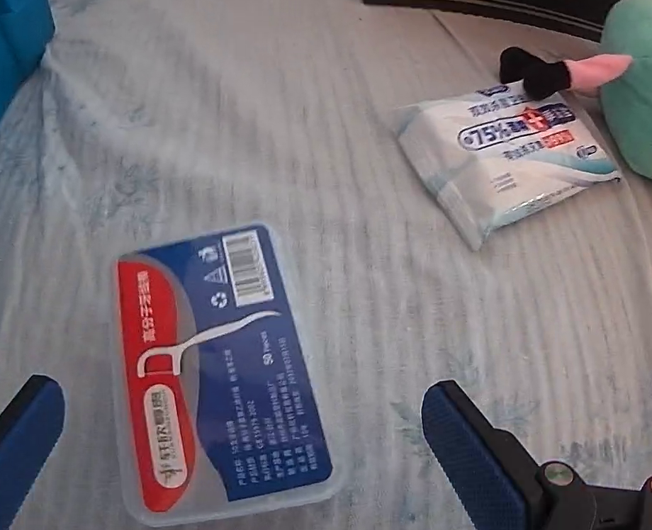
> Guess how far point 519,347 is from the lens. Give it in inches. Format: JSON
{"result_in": 6}
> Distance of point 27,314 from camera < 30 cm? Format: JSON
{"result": true}
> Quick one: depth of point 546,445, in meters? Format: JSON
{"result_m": 0.13}
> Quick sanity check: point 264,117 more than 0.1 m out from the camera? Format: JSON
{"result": true}
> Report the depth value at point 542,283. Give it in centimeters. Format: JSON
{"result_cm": 16}
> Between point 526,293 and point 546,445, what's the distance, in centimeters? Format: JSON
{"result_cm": 6}
